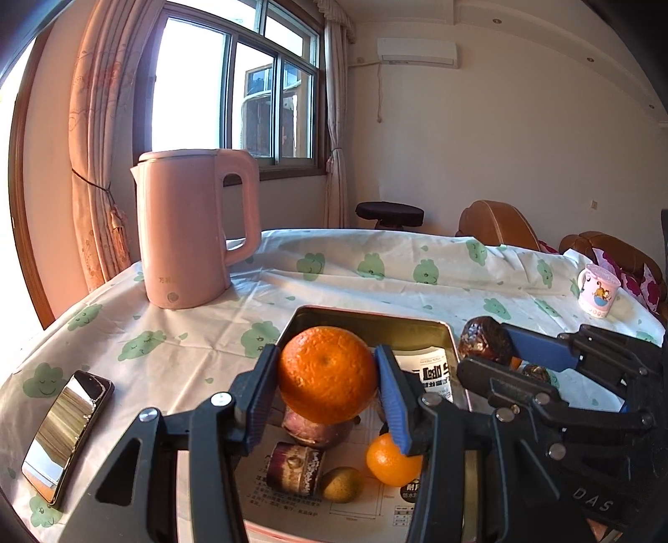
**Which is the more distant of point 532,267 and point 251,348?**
Point 532,267.

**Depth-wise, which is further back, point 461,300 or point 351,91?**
Point 351,91.

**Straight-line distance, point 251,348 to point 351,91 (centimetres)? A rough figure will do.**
Around 278 centimeters.

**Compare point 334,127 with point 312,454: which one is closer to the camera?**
Point 312,454.

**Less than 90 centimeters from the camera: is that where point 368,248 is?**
Yes.

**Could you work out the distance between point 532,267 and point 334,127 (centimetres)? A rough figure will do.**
Around 215 centimeters.

